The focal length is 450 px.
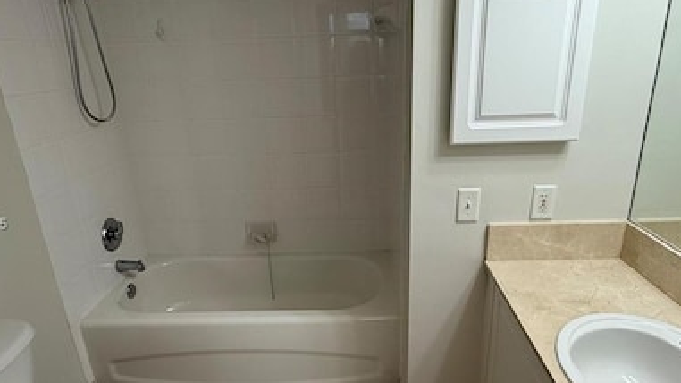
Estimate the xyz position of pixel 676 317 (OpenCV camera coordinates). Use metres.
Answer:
(0.88, 0.33, 1.13)

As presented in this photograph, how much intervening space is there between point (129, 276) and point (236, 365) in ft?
2.63

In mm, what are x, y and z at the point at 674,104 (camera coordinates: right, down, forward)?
(970, -246, 1296)

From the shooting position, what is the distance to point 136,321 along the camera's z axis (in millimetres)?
1954

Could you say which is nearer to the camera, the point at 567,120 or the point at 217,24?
the point at 567,120

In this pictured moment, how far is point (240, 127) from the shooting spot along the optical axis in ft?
7.93

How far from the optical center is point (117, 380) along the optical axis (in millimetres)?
2040

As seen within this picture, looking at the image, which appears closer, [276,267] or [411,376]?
[411,376]

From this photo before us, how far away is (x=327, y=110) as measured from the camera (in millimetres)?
2365

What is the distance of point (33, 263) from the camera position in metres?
1.71

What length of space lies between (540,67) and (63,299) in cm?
199

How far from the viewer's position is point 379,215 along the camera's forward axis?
252 centimetres

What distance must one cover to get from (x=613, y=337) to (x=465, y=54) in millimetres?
852

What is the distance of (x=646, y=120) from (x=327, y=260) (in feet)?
5.54

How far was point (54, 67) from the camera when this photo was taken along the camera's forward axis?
1878mm

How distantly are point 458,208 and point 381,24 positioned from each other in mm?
1177

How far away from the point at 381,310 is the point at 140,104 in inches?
64.3

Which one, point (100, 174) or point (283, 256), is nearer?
point (100, 174)

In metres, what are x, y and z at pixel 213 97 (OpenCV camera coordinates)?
(-0.66, -0.48, 2.38)

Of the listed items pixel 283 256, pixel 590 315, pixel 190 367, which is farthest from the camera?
pixel 283 256

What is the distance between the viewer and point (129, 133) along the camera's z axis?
244 cm

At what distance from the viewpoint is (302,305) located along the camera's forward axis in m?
2.58

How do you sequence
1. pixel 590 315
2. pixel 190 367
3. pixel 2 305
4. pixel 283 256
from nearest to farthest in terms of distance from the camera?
pixel 590 315, pixel 2 305, pixel 190 367, pixel 283 256
